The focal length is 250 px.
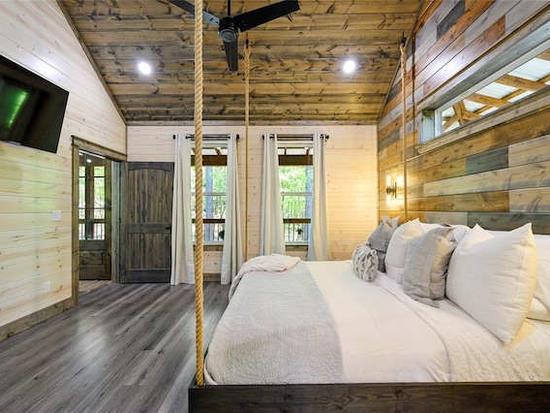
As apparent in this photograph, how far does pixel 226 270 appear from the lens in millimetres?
4087

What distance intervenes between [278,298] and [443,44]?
3012mm

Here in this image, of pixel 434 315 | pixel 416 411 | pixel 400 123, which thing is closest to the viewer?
pixel 416 411

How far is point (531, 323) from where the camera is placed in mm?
1293

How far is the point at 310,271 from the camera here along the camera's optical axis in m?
2.40

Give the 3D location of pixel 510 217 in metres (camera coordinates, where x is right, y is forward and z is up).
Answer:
(1.71, 1.82, -0.08)

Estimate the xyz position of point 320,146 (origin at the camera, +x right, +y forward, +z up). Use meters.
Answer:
(0.78, 4.26, 1.03)

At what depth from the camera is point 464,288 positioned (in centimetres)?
142

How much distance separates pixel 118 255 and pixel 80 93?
2502 millimetres

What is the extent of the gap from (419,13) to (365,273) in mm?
3217

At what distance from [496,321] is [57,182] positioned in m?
4.12

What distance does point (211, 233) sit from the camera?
15.0 ft

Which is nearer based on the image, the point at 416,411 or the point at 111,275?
the point at 416,411

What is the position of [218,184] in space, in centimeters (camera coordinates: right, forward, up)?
(-105, 455, 40)

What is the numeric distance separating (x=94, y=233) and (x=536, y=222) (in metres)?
5.88

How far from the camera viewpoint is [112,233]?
4.19 metres

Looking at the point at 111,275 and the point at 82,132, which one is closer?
the point at 82,132

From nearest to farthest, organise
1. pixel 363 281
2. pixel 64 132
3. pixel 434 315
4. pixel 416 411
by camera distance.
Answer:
pixel 416 411, pixel 434 315, pixel 363 281, pixel 64 132

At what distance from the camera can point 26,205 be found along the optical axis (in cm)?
254

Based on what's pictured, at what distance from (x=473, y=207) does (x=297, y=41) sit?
2895mm

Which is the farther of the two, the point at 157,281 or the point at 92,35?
the point at 157,281

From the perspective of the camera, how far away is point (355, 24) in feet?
10.4

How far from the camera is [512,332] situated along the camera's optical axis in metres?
1.17
